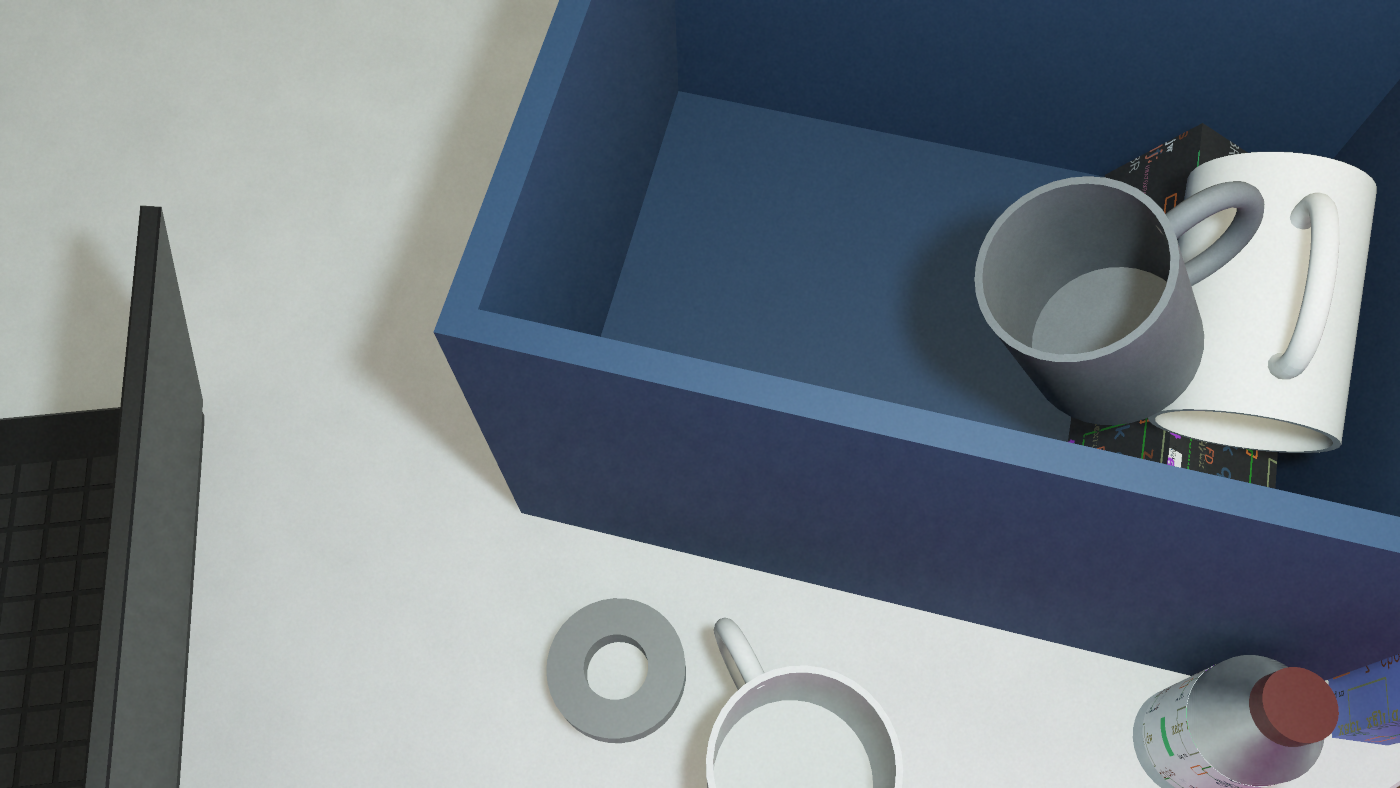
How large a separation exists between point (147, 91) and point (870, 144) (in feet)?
1.498

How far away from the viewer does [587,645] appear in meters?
0.591

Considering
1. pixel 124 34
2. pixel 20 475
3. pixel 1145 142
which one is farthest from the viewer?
pixel 124 34

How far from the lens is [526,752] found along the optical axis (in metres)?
0.589

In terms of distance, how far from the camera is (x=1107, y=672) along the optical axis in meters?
0.602

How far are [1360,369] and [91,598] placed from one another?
0.637m

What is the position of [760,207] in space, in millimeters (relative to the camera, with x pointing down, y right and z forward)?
(-112, 36, 710)

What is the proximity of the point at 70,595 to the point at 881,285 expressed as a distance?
46.7 cm

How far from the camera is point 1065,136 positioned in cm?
69.2

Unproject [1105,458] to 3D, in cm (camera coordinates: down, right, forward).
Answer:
(2.3, 14.2, 41.5)

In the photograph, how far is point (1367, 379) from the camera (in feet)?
1.804

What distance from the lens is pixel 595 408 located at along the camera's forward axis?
18.36 inches

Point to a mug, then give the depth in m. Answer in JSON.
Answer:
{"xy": [797, 727], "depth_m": 0.589}

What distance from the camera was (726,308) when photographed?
683 mm

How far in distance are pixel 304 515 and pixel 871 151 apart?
393 millimetres

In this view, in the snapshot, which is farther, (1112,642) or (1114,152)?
(1114,152)

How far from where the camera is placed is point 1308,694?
0.477 m

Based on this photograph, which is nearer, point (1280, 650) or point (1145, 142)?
point (1280, 650)
